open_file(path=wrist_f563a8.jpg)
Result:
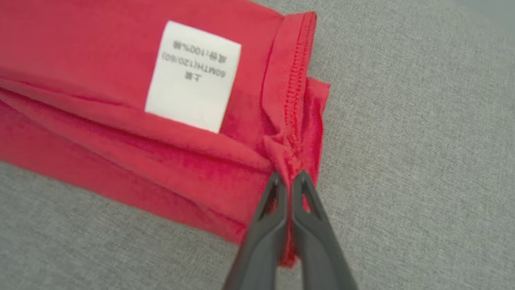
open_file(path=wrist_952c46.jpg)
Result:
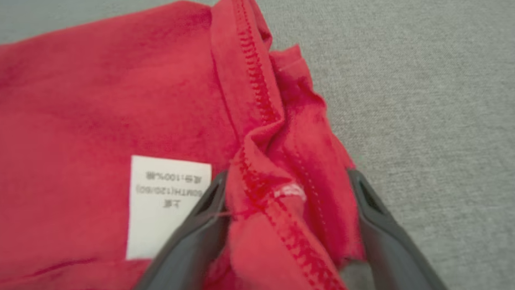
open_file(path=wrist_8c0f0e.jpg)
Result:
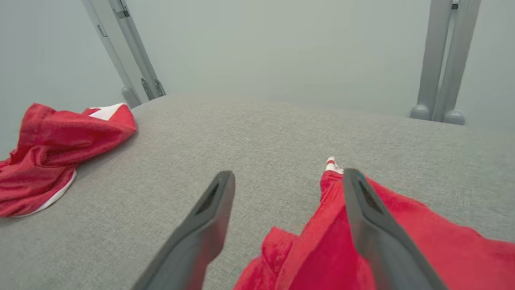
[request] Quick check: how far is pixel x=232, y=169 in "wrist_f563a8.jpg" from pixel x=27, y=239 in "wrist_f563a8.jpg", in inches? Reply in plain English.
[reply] The distance is about 3.8 inches.
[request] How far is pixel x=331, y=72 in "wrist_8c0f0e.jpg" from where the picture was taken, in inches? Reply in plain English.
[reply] Maybe 27.4 inches.
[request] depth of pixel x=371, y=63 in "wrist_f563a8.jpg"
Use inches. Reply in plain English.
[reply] Roughly 7.6 inches from the viewpoint.
